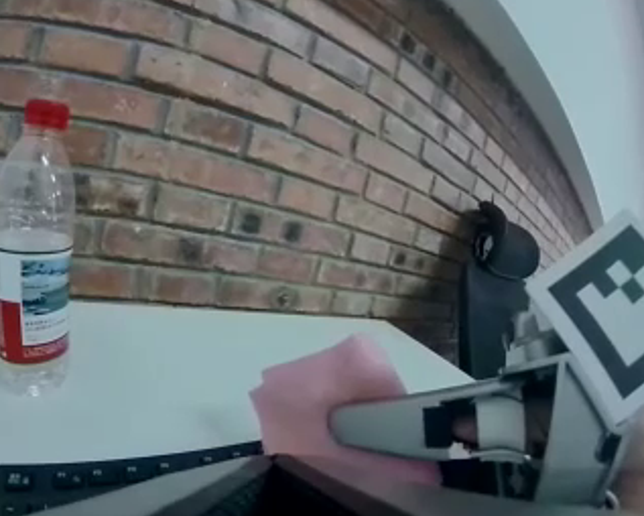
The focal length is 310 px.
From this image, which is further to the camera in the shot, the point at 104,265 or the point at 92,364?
the point at 104,265

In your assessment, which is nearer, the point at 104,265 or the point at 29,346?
the point at 29,346

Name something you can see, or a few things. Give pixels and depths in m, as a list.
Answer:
- keyboard [114, 482]: 0.114 m
- cloth [317, 395]: 0.181 m

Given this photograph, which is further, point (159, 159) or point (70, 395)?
point (159, 159)

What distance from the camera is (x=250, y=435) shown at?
0.752 ft

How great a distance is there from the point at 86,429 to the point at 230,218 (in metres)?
0.344

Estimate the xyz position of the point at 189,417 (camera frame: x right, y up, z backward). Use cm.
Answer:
(-11.1, -13.6, -22.2)

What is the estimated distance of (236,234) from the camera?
0.461 metres

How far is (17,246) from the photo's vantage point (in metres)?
0.143

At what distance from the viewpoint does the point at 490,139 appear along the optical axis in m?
0.793

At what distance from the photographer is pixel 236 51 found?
39.2 centimetres

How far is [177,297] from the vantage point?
428 mm

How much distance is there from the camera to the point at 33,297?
0.155 m

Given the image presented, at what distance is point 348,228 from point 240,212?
0.707ft

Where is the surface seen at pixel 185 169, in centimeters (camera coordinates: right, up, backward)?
(-18.1, 12.7, -39.3)

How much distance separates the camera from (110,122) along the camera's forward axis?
1.055 ft

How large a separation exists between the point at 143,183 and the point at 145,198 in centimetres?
1.9

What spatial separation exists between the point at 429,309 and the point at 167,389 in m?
0.731
